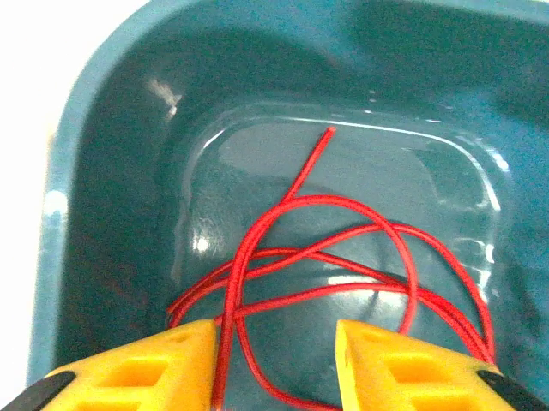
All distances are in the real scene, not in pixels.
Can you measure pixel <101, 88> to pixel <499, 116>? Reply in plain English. Taking depth into account, pixel <101, 88> and pixel <499, 116> are 124 mm apart.
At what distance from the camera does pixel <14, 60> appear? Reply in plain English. The camera sees pixel <14, 60> at a depth of 130 mm.
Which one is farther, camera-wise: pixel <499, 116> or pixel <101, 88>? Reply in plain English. Between pixel <499, 116> and pixel <101, 88>, the one lying at greater depth is pixel <499, 116>.
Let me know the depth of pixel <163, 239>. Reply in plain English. From the viewpoint of this photo, pixel <163, 239> is 125 mm away.
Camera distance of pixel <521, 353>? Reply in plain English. The range from the camera to pixel <521, 353> is 131 mm.
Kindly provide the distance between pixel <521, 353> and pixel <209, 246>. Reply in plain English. Going straight from pixel <521, 353> to pixel <209, 246> covers 129 mm.
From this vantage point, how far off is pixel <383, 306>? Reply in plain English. The depth at pixel <383, 306> is 140 mm.
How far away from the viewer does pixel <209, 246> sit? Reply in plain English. The depth at pixel <209, 246> is 134 mm.
